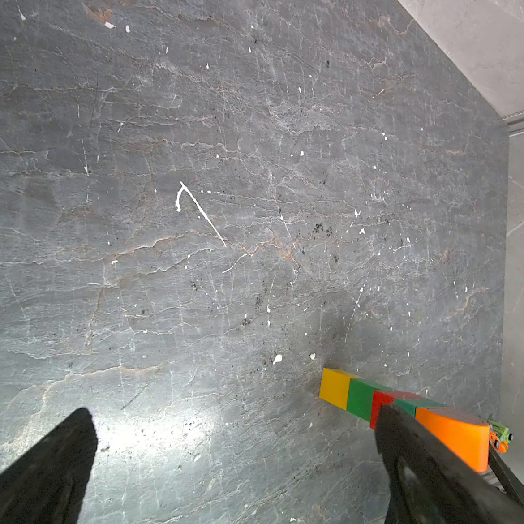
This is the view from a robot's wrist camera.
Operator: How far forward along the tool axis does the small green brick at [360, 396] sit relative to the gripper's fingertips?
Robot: Approximately 148 mm
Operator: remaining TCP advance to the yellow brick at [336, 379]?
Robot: Approximately 179 mm
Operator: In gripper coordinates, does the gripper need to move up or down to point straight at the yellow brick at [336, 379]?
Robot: Down
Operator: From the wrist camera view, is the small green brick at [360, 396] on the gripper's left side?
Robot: No
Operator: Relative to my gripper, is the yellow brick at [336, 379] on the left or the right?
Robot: Right
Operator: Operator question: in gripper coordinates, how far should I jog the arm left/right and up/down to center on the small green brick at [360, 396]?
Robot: Right 123 mm; down 165 mm
